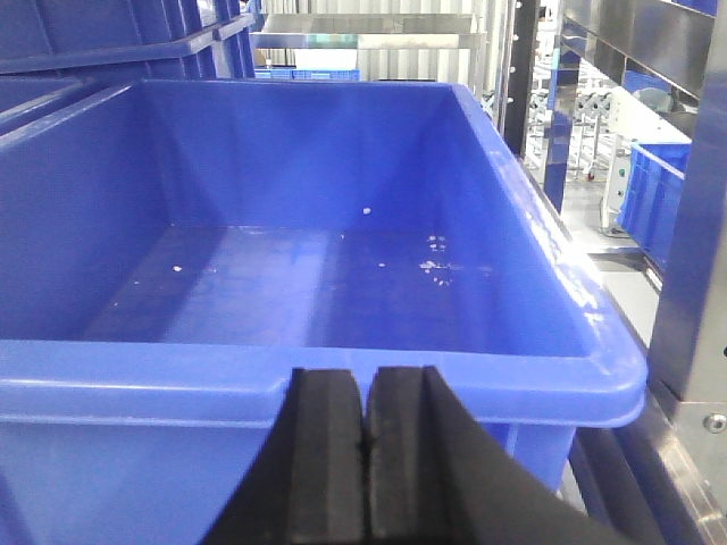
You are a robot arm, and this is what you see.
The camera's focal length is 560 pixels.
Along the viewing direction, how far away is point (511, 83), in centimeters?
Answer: About 90.9 centimeters
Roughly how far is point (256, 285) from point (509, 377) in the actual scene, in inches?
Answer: About 15.2 inches
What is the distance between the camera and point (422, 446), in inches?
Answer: About 3.5 inches
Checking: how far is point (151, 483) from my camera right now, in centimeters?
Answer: About 20.2 centimeters
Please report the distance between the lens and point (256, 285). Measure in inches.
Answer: About 21.0 inches
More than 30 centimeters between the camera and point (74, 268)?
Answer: Yes
